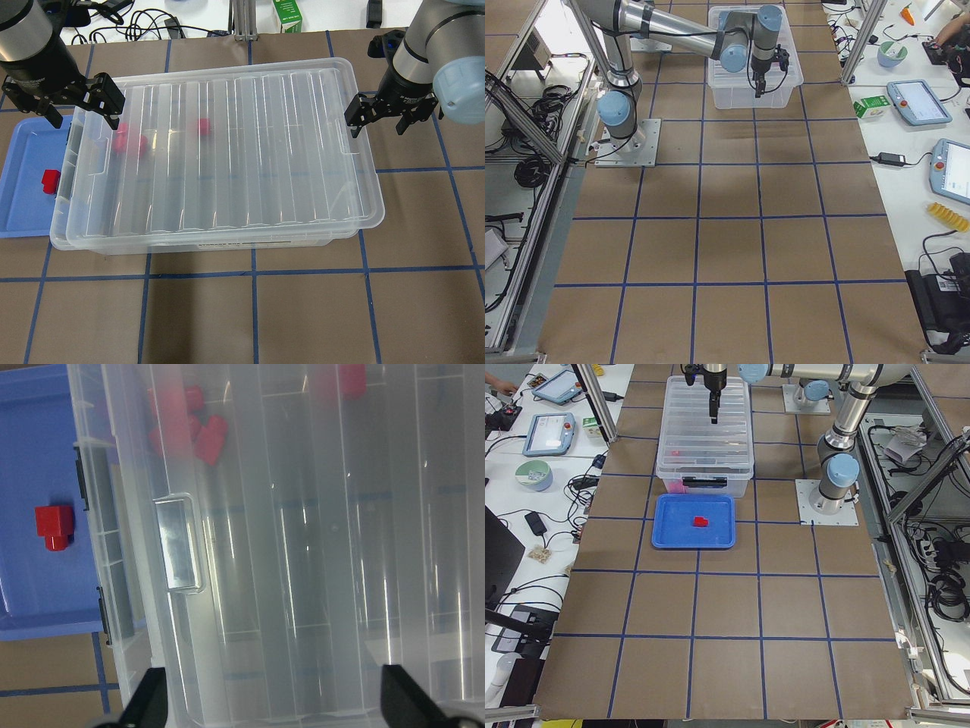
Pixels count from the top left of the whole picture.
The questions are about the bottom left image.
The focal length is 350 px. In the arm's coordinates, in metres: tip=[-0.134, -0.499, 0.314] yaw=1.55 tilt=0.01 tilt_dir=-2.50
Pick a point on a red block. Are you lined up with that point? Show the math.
Red block: pixel (55, 524)
Where the gripper would land: (256, 565)
Error right in the image: about -0.249 m
Error up in the image: about 0.060 m
Image right, in the arm's axes = (cos(yaw), sin(yaw)) = (cos(1.55), sin(1.55)) = (0.021, 1.000)
Image up, in the arm's axes = (-sin(yaw), cos(yaw)) = (-1.000, 0.021)
Move = error right * image right + error up * image up = -0.249 * (0.021, 1.000) + 0.060 * (-1.000, 0.021) = (-0.065, -0.248) m
Goal = tip + move = (-0.134, -0.499) + (-0.065, -0.248) = (-0.199, -0.747) m
Distance to move = sqrt((-0.065)^2 + (-0.248)^2) = 0.256 m
Lined up (within 0.02 m)? 0.256 >= 0.02, so no
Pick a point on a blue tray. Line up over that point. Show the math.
Blue tray: pixel (30, 455)
Where the gripper would land: (256, 565)
Error right in the image: about -0.288 m
Error up in the image: about 0.149 m
Image right, in the arm's axes = (cos(yaw), sin(yaw)) = (cos(1.55), sin(1.55)) = (0.021, 1.000)
Image up, in the arm's axes = (-sin(yaw), cos(yaw)) = (-1.000, 0.021)
Move = error right * image right + error up * image up = -0.288 * (0.021, 1.000) + 0.149 * (-1.000, 0.021) = (-0.155, -0.285) m
Goal = tip + move = (-0.134, -0.499) + (-0.155, -0.285) = (-0.289, -0.784) m
Distance to move = sqrt((-0.155)^2 + (-0.285)^2) = 0.324 m
Lined up already (within 0.02 m)? 0.324 >= 0.02, so no
